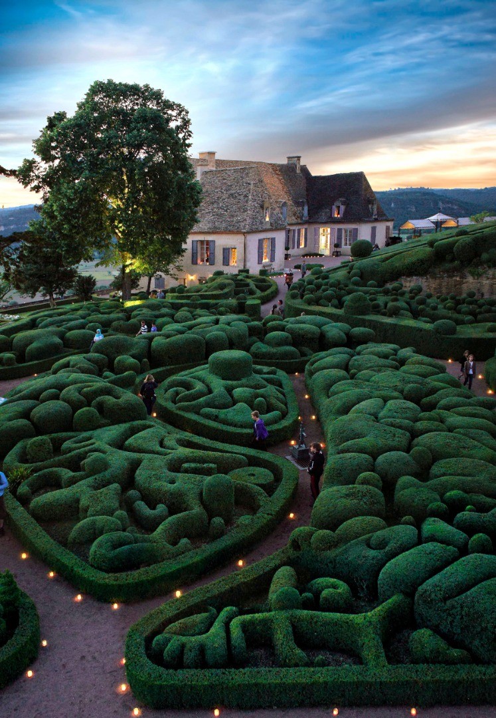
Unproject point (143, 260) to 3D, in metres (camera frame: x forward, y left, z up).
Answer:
(35.66, 6.90, 6.44)

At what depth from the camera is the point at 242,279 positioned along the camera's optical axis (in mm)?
39875

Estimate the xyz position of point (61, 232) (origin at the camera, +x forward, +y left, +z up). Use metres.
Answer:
(33.44, 11.51, 7.80)

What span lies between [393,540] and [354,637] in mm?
1956

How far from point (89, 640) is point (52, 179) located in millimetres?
29821

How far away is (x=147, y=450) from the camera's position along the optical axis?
1447cm

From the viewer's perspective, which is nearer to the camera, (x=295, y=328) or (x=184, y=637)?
(x=184, y=637)

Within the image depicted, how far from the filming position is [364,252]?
128 feet

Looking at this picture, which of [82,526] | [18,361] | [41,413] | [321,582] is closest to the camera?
[321,582]

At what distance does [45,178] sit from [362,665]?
32.6 m

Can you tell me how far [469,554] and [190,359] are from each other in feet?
50.7

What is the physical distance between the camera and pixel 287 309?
107 ft

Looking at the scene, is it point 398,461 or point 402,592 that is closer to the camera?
point 402,592

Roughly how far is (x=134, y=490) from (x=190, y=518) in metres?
2.00

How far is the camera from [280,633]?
8.59 meters

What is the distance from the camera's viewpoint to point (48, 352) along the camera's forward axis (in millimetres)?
23578

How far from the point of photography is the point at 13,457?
14453mm

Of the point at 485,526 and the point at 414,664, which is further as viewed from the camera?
the point at 485,526

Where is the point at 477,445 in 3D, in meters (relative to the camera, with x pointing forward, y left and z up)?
(13.00, -5.51, -2.06)

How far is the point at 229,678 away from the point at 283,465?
6.90m

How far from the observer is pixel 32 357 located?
23.3 metres

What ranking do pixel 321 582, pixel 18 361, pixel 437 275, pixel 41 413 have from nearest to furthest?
pixel 321 582, pixel 41 413, pixel 18 361, pixel 437 275

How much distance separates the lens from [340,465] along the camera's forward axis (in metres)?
12.5
